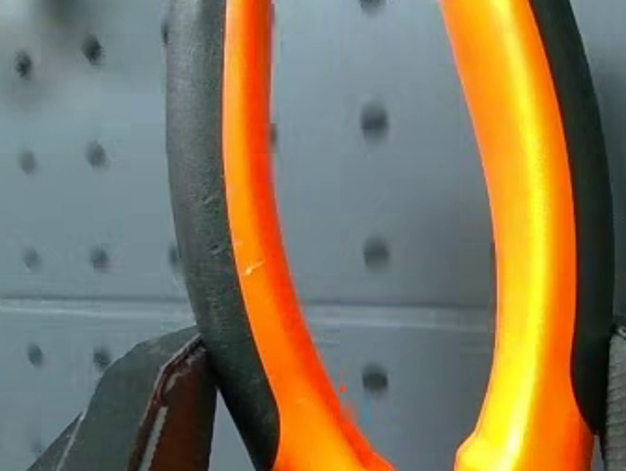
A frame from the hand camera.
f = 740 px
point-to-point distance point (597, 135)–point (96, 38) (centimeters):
14.9
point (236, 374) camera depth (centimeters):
8.4
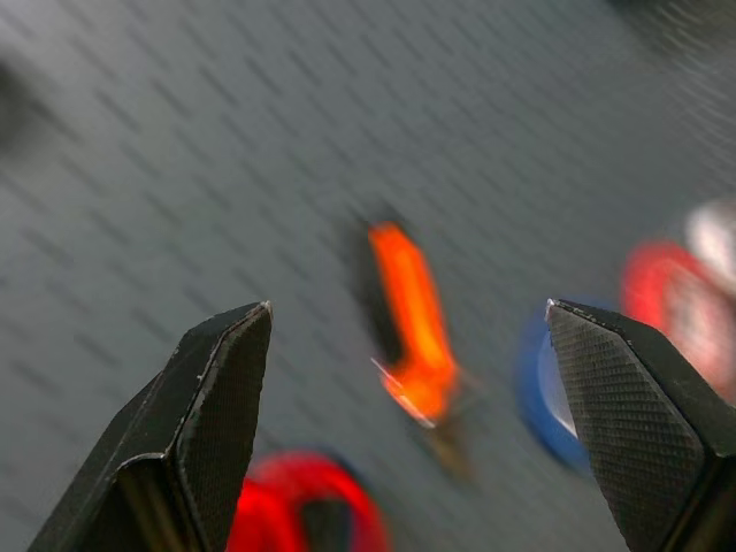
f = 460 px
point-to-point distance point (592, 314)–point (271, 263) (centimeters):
19.0
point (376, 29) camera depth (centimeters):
29.5
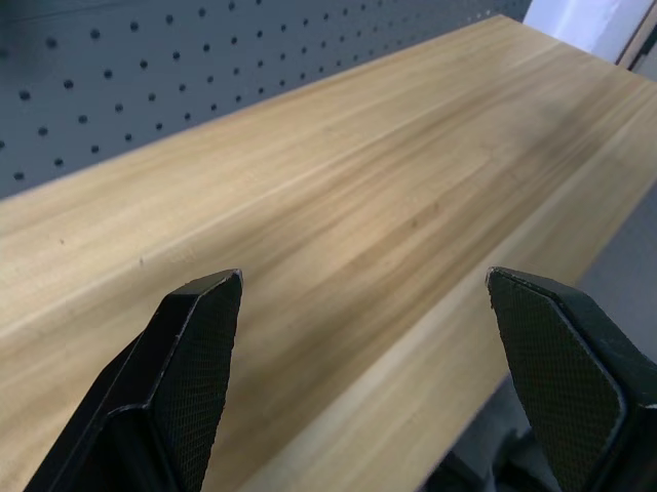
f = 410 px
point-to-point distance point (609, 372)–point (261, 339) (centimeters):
19.6
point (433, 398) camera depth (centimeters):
22.6
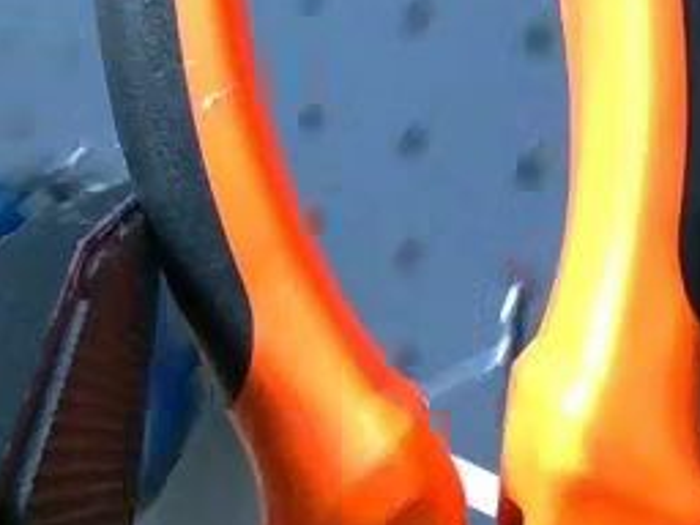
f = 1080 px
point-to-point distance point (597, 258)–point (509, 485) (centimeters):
2.1
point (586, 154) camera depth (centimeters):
9.1
